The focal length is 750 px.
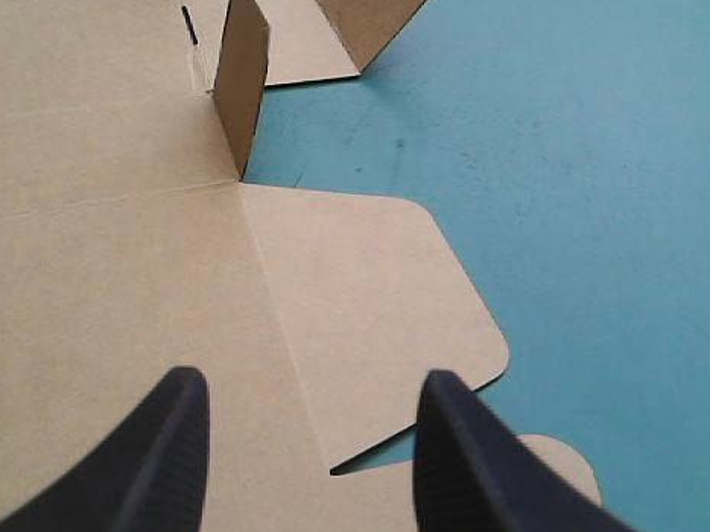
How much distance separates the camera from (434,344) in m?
0.344

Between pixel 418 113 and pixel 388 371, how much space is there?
0.207 metres

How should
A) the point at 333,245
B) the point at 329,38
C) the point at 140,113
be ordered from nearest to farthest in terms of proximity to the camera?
1. the point at 333,245
2. the point at 140,113
3. the point at 329,38

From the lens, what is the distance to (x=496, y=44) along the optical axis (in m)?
0.551

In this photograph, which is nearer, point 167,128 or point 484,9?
point 167,128

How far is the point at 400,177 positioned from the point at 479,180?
1.79 inches

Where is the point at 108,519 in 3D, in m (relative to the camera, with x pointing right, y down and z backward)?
(-0.025, 0.026, -0.076)

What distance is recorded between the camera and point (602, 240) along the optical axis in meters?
0.407

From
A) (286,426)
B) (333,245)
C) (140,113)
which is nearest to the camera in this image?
(286,426)

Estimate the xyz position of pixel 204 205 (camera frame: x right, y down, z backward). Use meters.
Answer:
(-0.080, -0.032, -0.394)

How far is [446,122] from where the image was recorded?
474 mm

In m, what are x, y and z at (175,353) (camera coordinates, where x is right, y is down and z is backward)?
(-0.078, 0.038, -0.324)

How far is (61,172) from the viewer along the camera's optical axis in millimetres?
402

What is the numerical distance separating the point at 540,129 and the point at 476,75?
7.0 centimetres

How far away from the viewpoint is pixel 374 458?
0.989 feet

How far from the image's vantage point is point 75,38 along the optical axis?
501mm

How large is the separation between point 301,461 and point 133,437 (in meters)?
0.208

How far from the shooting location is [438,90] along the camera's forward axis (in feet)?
1.637

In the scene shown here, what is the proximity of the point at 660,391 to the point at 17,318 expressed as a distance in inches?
11.15

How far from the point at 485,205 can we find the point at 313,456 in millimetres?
184

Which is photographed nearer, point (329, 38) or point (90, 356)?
point (90, 356)

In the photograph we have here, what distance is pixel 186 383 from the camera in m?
0.109

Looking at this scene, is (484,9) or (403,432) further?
(484,9)
